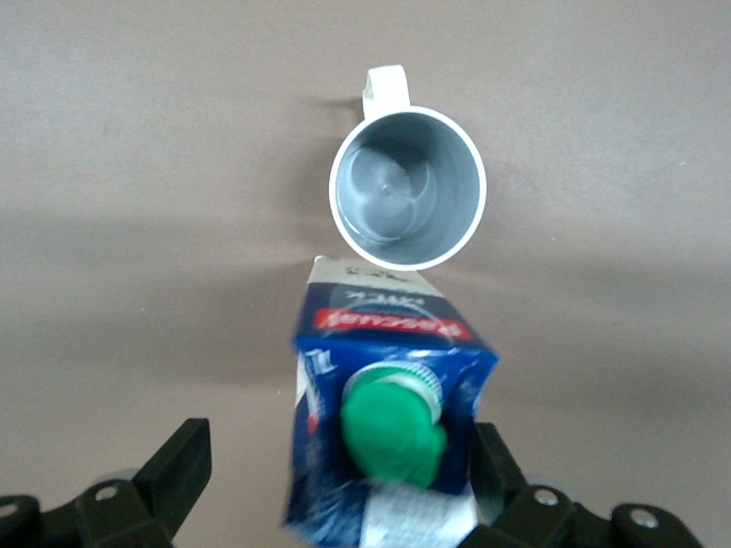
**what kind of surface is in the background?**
It's a plain greyish-beige surface with a slight sheen and some soft shadows.

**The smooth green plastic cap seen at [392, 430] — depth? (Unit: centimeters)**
13.6

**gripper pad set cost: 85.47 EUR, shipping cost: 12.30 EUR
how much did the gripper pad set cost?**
The gripper pad set cost 85.47 EUR.

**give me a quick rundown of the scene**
A white mug sits with its opening facing the camera, and a blue carton with a green screw cap is just below it in the frame. Black gripper fingers come in from the bottom left and right, on either side of the carton. The rest of the view is a plain, dull surface.

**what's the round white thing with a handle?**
It's a mug, seen from above.

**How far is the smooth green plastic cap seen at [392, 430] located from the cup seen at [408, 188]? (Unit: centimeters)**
21.4

